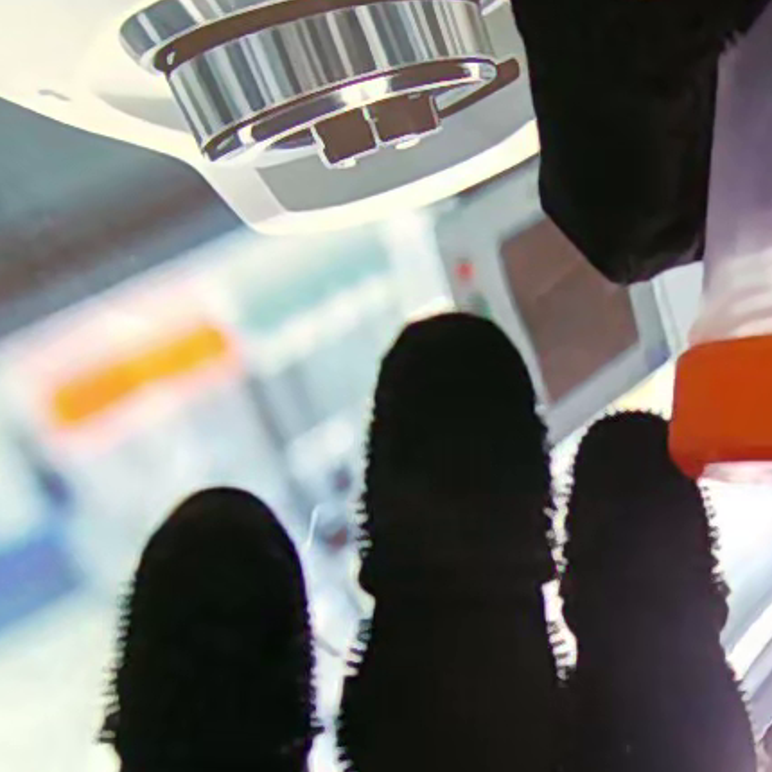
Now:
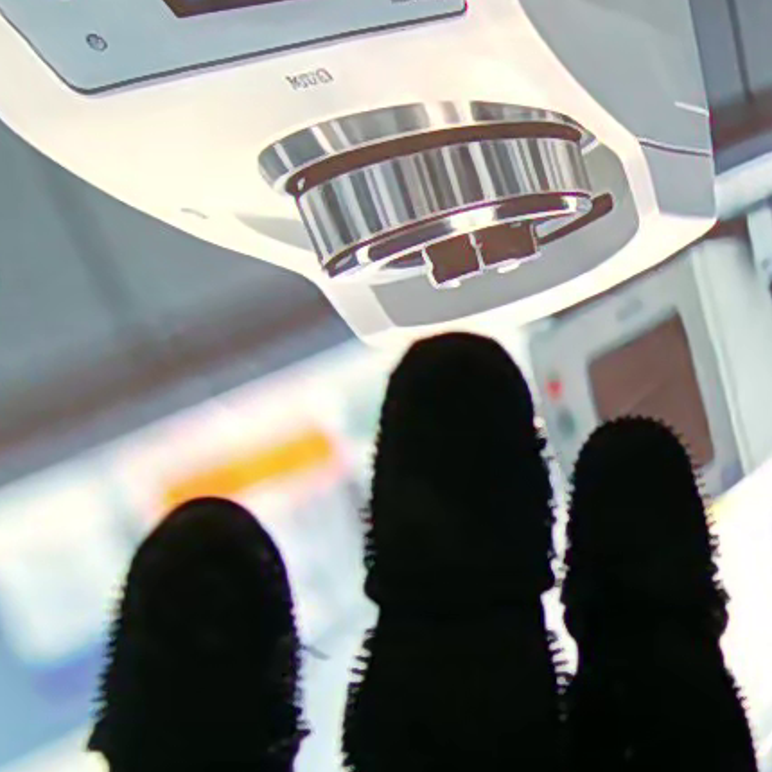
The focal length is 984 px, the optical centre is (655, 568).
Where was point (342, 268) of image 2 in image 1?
[223, 150]
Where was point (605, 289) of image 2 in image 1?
[515, 164]
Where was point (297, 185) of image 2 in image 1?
[166, 60]
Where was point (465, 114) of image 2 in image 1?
out of view
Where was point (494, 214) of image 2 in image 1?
[388, 85]
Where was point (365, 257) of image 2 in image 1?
[248, 137]
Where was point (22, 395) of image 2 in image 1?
out of view
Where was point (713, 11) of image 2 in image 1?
out of view
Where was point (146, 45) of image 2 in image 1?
out of view
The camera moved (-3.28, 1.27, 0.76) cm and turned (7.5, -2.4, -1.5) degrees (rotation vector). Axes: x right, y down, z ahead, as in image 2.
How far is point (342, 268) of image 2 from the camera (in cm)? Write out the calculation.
Match in image 1: (223, 150)
Lens distortion: small
Without the rotation = (223, 150) rotated by (-7.5, 2.4, 1.5) degrees = (298, 291)
Parallax in x = 298 - 342 = -44 px
Pixels from centre = 298 - 655 = -357 px
Depth = (focal length · move right - pixels from centre · move ahead) / parallax = (984 · (-3.28) - (-357) · 0.76) / (-44) = (-3227.52 - (-271.32)) / (-44) = -2956.2 / (-44) = 67.2 cm
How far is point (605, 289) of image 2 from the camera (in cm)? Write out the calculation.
Match in image 1: (515, 164)
Lens distortion: small
Without the rotation = (515, 164) rotated by (-7.5, 2.4, 1.5) degrees = (570, 306)
Parallax in x = 570 - 605 = -35 px
Pixels from centre = 570 - 655 = -85 px
Depth = (focal length · move right - pixels from centre · move ahead) / parallax = (984 · (-3.28) - (-85) · 0.76) / (-35) = (-3227.52 - (-64.6)) / (-35) = -3162.92 / (-35) = 90.4 cm
